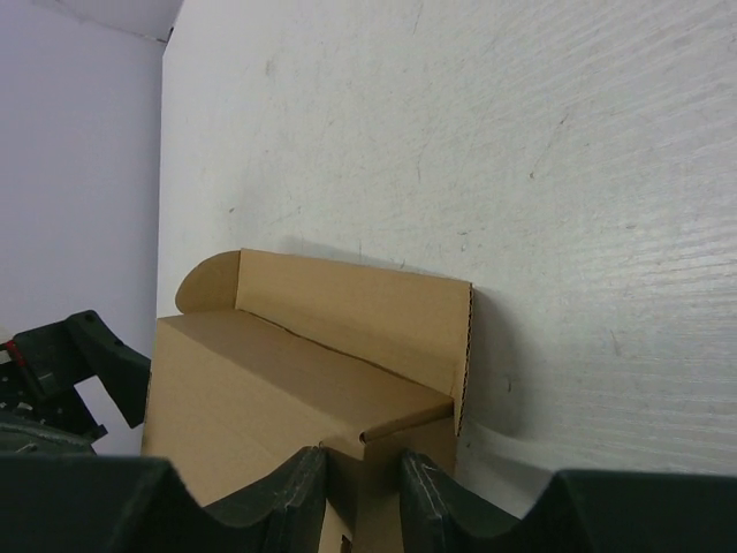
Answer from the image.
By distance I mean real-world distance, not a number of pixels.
Straight-line distance, the point at (712,444) to the point at (410,165): 14 cm.
The point at (410,165) appears at a camera distance of 20 cm.
Along the camera's viewing axis, the point at (29,202) is 68 cm out.
The distance from the camera to the point at (712,444) is 10 cm.
Going straight from the point at (612,323) to the point at (446,118) covers 10 cm.
Judging by eye, the point at (123,206) is 76 cm from the camera.
Weighing the point at (475,141) against the point at (612,323) for camera distance, the nearer is the point at (612,323).
The point at (446,118) lies at roughly 18 cm from the camera.
